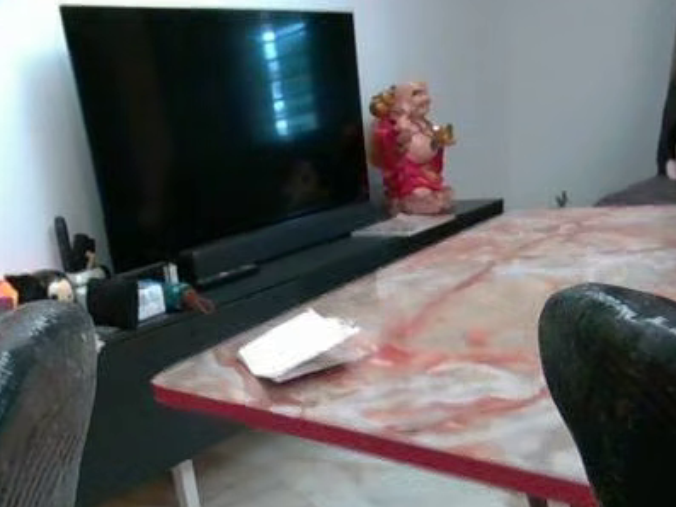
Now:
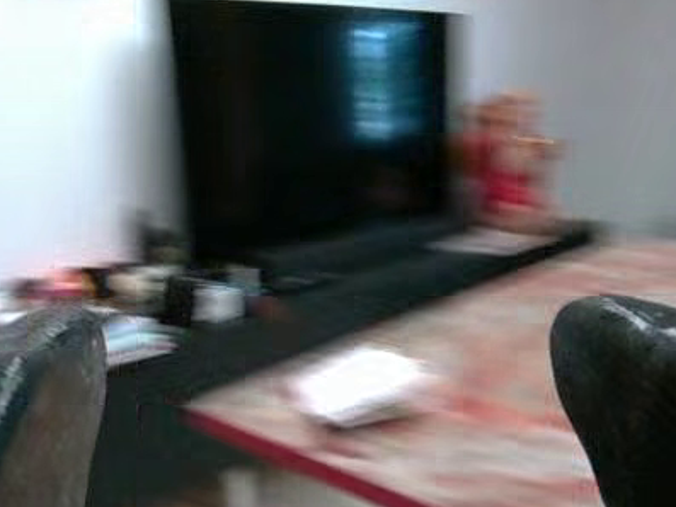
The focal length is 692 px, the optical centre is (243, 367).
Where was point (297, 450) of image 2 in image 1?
[246, 406]
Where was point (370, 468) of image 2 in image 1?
[312, 412]
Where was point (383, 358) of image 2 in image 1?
[312, 322]
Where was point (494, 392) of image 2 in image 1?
[413, 340]
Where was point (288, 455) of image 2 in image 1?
[239, 411]
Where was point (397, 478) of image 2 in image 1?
[338, 415]
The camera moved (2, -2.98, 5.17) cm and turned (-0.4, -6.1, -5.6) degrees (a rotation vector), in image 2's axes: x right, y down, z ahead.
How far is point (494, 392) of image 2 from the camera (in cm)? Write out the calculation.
Same point in image 1: (413, 340)
Lens distortion: small
With the camera's turn undone = (413, 340) rotated by (0.4, 6.1, 5.6) degrees = (496, 355)
Shift in y = 355 - 392 = -37 px
Pixels from centre = 355 - 367 = -12 px
Depth = (focal length · move down - pixels from centre · move ahead) / shift = (692 · (-2.98) - (-12) · 5.17) / (-37) = (-2062.16 - (-62.04)) / (-37) = -2000.12 / (-37) = 54.1 cm
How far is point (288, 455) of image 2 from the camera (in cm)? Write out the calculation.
Same point in image 1: (239, 411)
Lens distortion: small
With the camera's turn undone = (239, 411) rotated by (0.4, 6.1, 5.6) degrees = (309, 409)
Shift in y = 409 - 455 = -46 px
Pixels from centre = 409 - 367 = 42 px
Depth = (focal length · move down - pixels from centre · move ahead) / shift = (692 · (-2.98) - 42 · 5.17) / (-46) = (-2062.16 - 217.14) / (-46) = -2279.3 / (-46) = 49.6 cm
